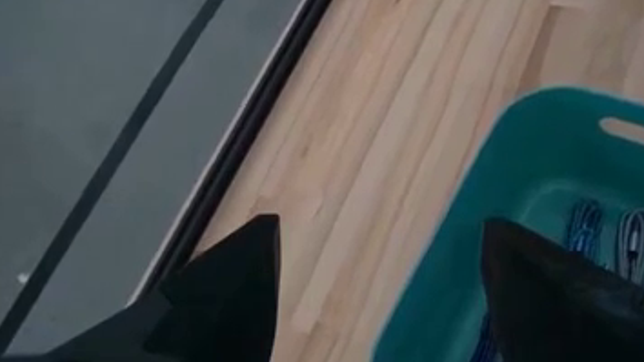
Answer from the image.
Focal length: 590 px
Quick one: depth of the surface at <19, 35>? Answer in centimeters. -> 237.6 cm
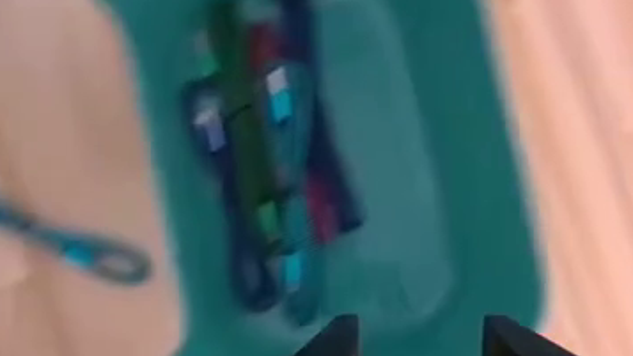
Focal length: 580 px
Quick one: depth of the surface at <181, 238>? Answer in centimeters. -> 39.1 cm
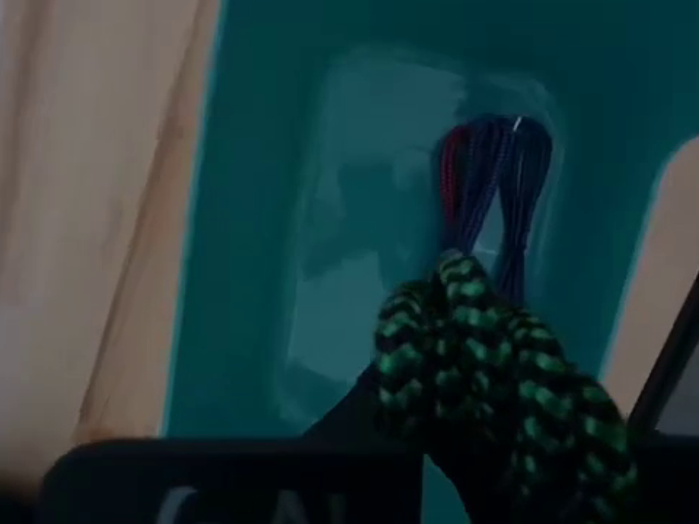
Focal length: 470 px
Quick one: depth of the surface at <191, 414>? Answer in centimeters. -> 20.0 cm
